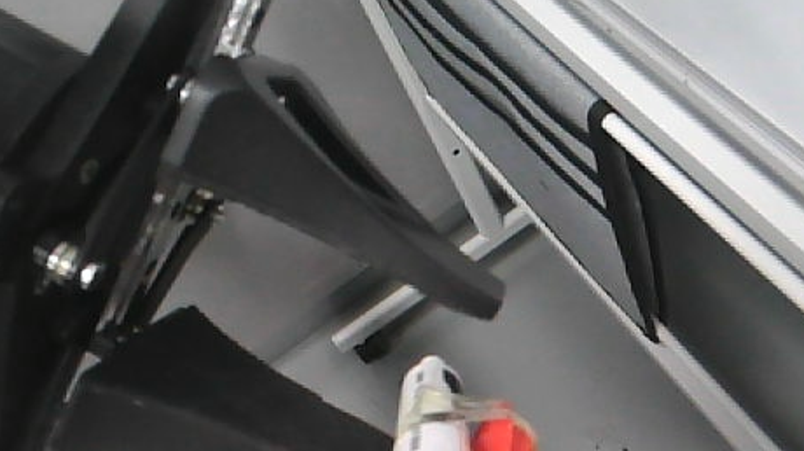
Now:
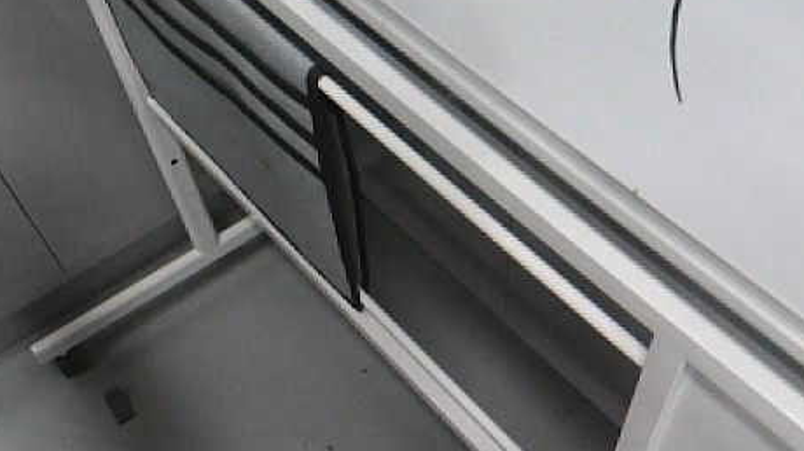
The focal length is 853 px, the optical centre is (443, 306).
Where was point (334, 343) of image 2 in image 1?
[627, 331]
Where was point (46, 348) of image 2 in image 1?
[346, 338]
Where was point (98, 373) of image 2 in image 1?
[394, 357]
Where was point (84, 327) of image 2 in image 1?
[380, 316]
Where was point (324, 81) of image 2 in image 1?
[609, 122]
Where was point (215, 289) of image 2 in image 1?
[502, 271]
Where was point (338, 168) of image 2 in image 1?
[628, 201]
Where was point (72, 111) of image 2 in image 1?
[356, 112]
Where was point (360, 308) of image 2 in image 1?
[656, 341]
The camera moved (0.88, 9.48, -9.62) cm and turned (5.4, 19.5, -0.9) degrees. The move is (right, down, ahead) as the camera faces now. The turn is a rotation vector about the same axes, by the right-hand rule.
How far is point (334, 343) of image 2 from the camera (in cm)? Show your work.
Same point in image 1: (627, 331)
Lens distortion: small
Without the rotation = (627, 331) rotated by (-5.4, -19.5, 0.9) degrees = (332, 412)
Parallax in y = 412 - 343 = 69 px
Pixels from centre = 412 - 306 = 106 px
Depth = (focal length * move down - pixels from centre * move ahead) / parallax = (853 * 9.48 - 106 * (-9.62)) / 69 = (8086.44 - (-1019.72)) / 69 = 9106.16 / 69 = 132.0 cm
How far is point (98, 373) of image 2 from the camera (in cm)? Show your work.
Same point in image 1: (394, 357)
Lens distortion: small
Without the rotation = (394, 357) rotated by (-5.4, -19.5, 0.9) degrees = (81, 444)
Parallax in y = 444 - 373 = 71 px
Pixels from centre = 444 - 306 = 138 px
Depth = (focal length * move down - pixels from centre * move ahead) / parallax = (853 * 9.48 - 138 * (-9.62)) / 71 = (8086.44 - (-1327.56)) / 71 = 9414 / 71 = 132.6 cm
